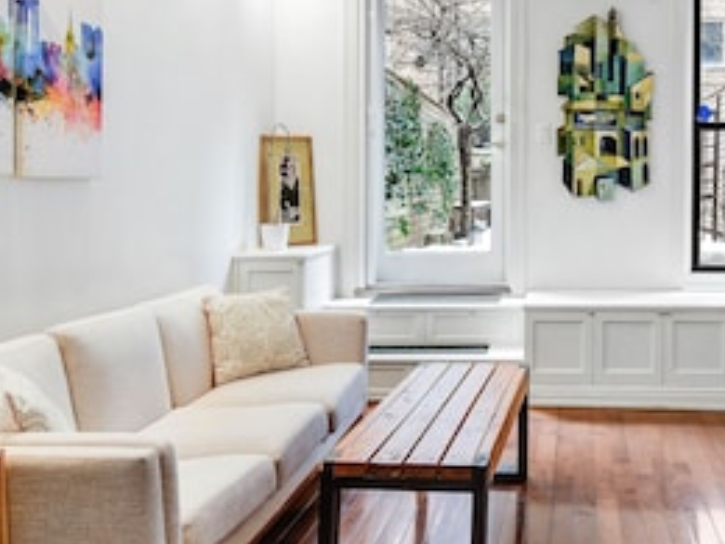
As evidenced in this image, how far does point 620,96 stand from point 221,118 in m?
2.27

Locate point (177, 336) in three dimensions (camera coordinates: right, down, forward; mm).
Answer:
(-699, 239, 3769)

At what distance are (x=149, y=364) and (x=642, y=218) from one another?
2995 mm

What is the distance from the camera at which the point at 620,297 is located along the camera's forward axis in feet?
16.3

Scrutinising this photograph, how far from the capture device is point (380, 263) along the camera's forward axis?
5.67 meters

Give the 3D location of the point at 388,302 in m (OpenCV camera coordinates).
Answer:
(0.18, 0.17, 5.21)

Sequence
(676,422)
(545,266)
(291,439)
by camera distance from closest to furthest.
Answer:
(291,439) → (676,422) → (545,266)

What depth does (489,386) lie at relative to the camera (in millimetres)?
3453

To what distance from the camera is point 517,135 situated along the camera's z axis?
5234mm

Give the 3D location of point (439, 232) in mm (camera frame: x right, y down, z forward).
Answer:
(505, -254, 5590)

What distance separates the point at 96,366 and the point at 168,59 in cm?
160

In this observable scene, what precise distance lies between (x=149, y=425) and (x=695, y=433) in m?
2.55

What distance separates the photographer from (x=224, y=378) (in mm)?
3994

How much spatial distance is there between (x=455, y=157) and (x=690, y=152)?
4.84 ft

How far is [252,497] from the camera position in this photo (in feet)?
9.28

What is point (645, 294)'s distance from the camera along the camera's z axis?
506 cm

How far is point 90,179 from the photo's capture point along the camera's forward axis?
3.56m

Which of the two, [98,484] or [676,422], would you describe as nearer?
[98,484]

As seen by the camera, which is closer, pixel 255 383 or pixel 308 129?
pixel 255 383

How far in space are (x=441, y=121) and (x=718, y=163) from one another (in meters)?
1.79

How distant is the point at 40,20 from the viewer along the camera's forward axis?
315cm

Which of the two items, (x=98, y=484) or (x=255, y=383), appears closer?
(x=98, y=484)

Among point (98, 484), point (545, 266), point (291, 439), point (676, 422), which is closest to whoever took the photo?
point (98, 484)
